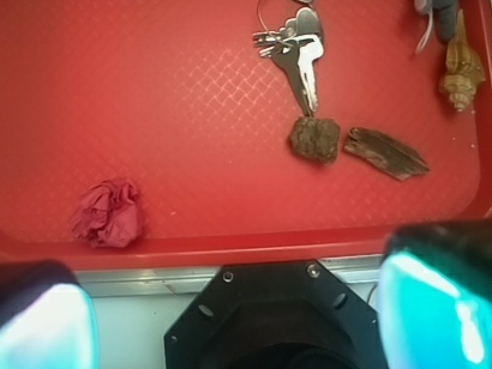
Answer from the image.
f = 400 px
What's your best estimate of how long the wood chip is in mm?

That's around 65 mm.

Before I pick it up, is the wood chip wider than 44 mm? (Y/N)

N

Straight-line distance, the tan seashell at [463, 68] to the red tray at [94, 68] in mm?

278 mm

